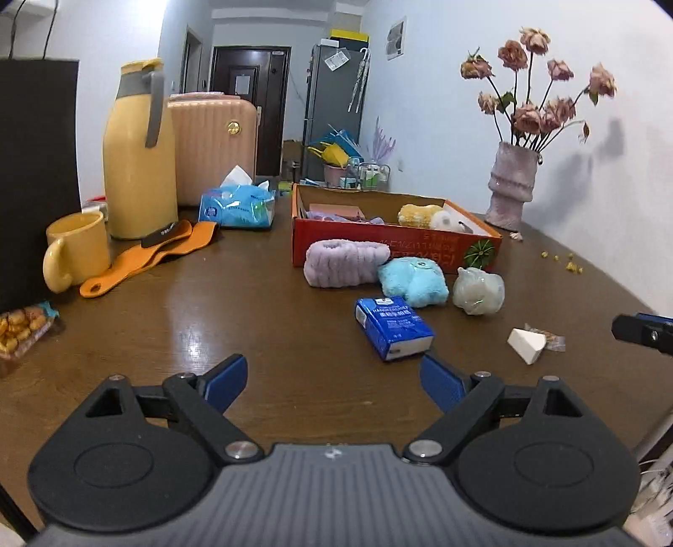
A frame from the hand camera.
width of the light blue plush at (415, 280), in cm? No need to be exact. ~8 cm
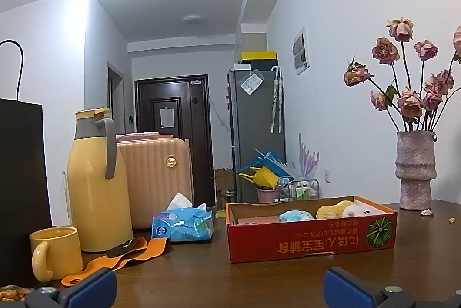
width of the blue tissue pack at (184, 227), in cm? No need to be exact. ~8 cm
